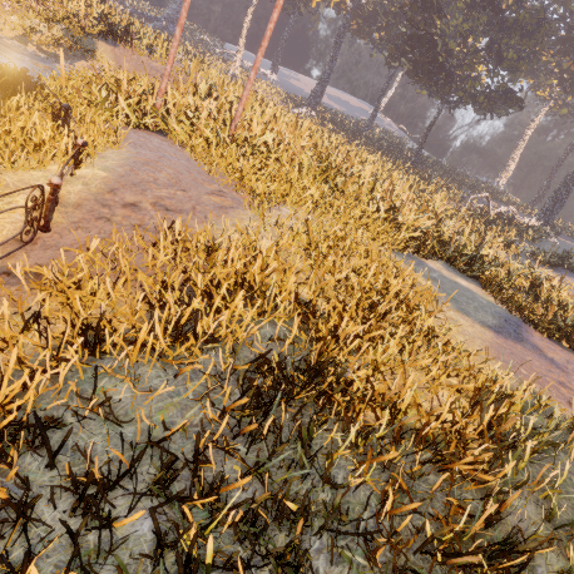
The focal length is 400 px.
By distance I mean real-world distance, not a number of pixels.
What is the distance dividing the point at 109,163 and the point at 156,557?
7174 millimetres

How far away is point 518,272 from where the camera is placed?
12990 millimetres

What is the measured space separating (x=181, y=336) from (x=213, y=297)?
79cm

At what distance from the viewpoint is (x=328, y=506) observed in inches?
114

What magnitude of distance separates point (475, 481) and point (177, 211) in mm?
5837

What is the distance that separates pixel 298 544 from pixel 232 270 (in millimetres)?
3296

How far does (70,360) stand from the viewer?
11.6 feet

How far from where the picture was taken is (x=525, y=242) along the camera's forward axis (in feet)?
93.0

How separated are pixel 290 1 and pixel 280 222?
62583 mm

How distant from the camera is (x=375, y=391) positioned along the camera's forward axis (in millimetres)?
3746

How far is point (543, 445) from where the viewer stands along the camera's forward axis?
12.7 ft

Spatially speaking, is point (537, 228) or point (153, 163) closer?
point (153, 163)

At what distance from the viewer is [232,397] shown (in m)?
3.65

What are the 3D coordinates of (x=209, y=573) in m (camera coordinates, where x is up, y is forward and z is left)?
(-1.75, 2.35, 0.47)

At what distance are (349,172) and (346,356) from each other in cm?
1030

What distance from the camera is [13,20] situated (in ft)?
64.3

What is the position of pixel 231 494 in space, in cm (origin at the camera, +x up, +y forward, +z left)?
(-154, 288, 41)

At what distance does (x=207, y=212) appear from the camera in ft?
23.7

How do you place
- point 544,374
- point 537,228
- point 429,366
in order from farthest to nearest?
point 537,228 > point 544,374 > point 429,366

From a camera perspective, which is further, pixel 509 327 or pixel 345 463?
pixel 509 327

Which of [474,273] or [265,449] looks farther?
[474,273]

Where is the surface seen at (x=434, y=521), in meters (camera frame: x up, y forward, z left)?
(-1.85, 2.92, -1.16)

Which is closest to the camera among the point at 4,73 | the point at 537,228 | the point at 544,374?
the point at 544,374
